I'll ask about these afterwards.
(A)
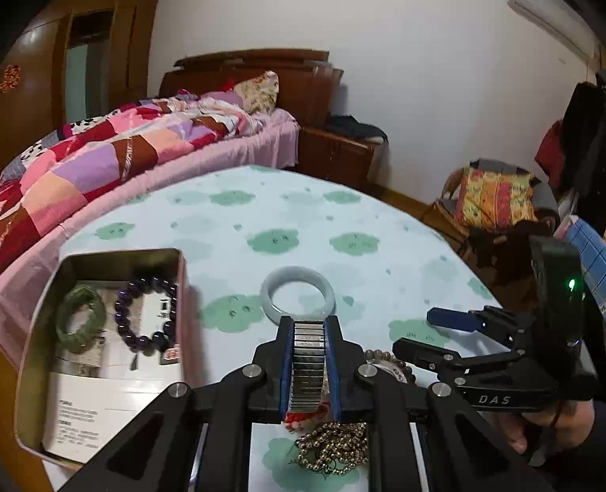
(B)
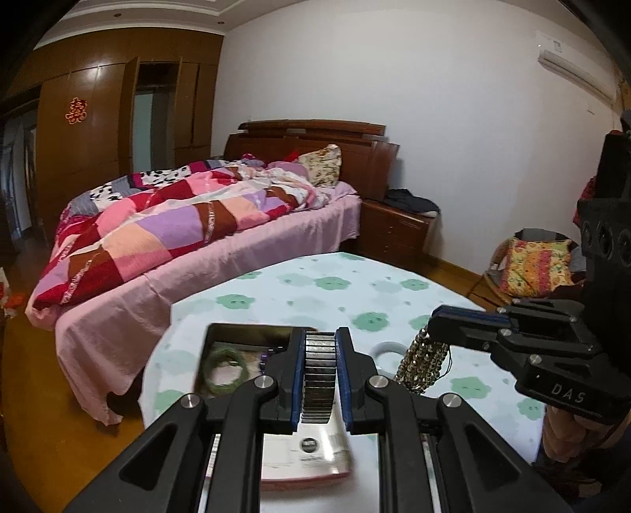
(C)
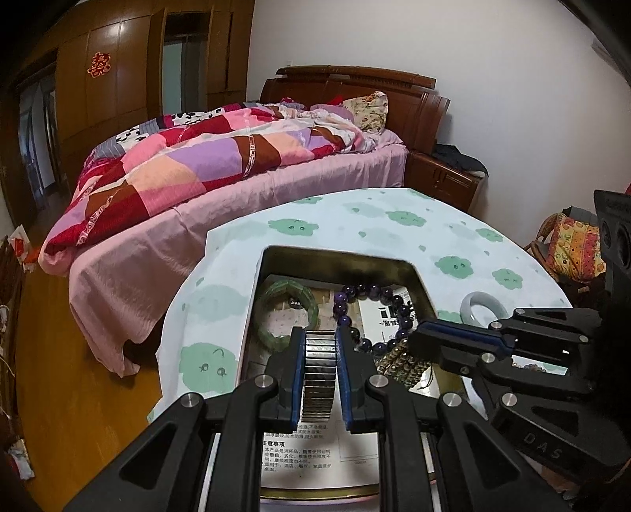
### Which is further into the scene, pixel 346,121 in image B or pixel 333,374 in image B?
Pixel 346,121 in image B

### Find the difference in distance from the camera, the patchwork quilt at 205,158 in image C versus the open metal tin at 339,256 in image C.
45.7 cm

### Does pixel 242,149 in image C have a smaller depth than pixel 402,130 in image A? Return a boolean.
True

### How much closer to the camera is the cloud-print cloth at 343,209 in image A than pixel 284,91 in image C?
162.3 cm

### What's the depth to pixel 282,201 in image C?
88.4 cm

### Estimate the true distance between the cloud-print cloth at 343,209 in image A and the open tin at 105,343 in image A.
36.2 cm

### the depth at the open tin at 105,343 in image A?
15.3 cm

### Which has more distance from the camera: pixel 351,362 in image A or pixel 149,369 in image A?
Pixel 149,369 in image A

